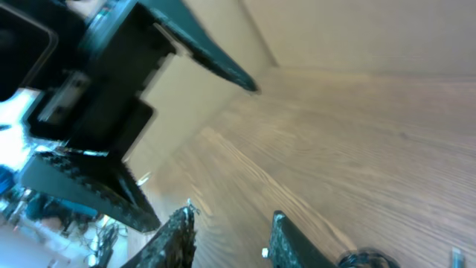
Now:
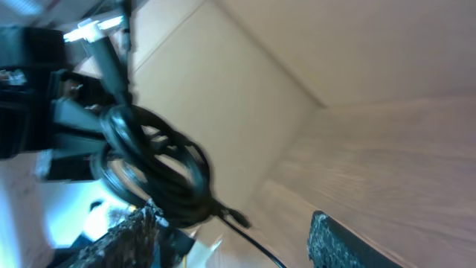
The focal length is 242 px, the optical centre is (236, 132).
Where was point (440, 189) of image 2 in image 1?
[356, 153]
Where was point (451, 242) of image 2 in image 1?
[351, 196]
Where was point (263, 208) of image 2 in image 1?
[196, 151]
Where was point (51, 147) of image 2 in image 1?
moved
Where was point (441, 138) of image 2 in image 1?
[370, 110]
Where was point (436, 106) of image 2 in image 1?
[375, 82]
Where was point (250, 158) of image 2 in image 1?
[193, 100]
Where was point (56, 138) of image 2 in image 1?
moved
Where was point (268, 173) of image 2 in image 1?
[209, 120]
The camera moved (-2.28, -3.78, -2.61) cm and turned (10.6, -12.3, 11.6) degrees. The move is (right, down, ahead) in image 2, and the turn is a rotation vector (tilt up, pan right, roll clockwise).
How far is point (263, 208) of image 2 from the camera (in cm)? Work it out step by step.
In image 1: (196, 151)
Lens distortion: small
Corrected for the turn = (196, 151) rotated by (-10.6, 12.3, -11.6) degrees = (257, 199)
Shift in y = 199 - 208 = -9 px, too small to triangulate
Depth by eye ≈ 88.4 cm
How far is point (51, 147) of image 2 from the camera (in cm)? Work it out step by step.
In image 1: it moved, so can't triangulate
Depth by eye ≈ 20.3 cm
